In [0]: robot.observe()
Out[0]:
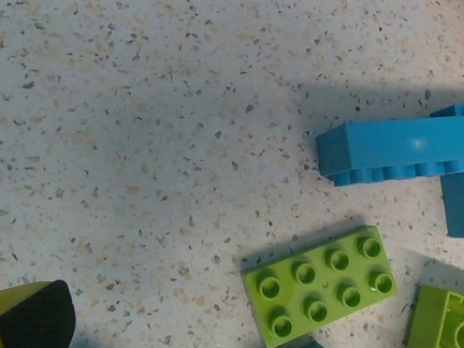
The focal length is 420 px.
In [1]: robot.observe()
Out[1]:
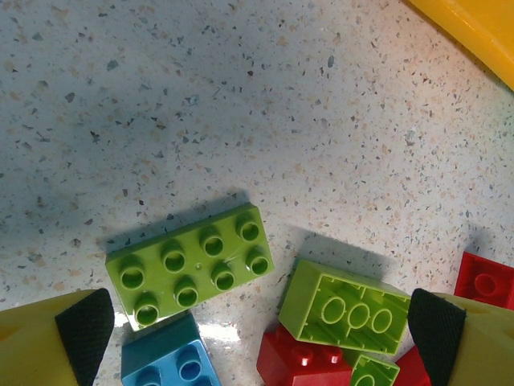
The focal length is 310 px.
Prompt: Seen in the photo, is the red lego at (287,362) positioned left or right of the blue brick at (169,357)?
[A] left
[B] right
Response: [B] right

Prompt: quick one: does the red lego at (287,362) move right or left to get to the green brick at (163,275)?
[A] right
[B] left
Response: [B] left

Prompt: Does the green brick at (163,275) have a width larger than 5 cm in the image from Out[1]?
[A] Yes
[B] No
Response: [B] No

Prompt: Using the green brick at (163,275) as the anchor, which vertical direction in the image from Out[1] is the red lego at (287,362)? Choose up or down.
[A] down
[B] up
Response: [A] down

